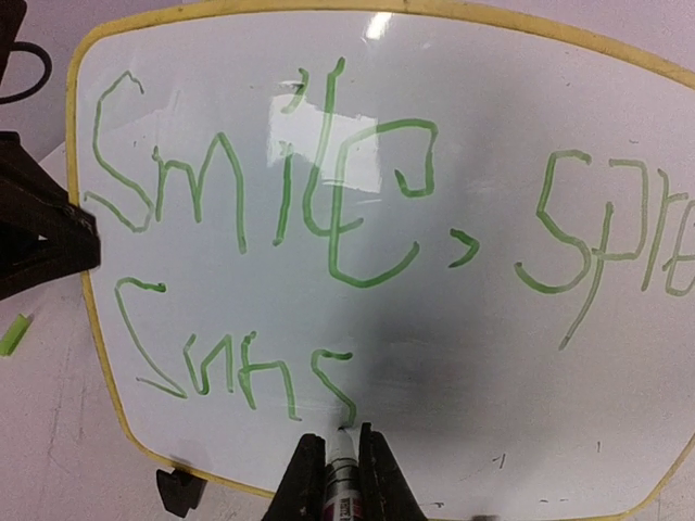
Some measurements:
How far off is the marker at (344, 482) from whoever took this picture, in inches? It's 2.9 in away.
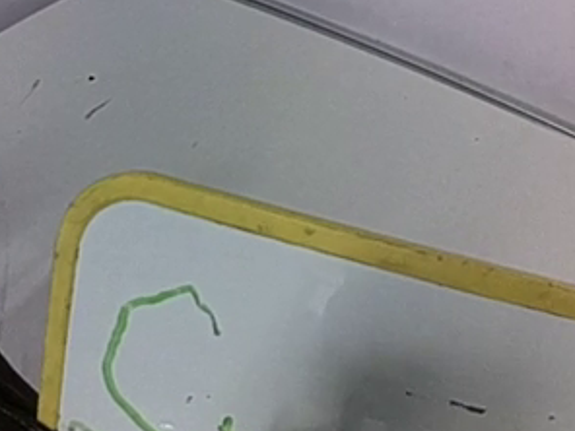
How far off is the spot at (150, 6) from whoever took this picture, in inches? It's 22.7 in away.
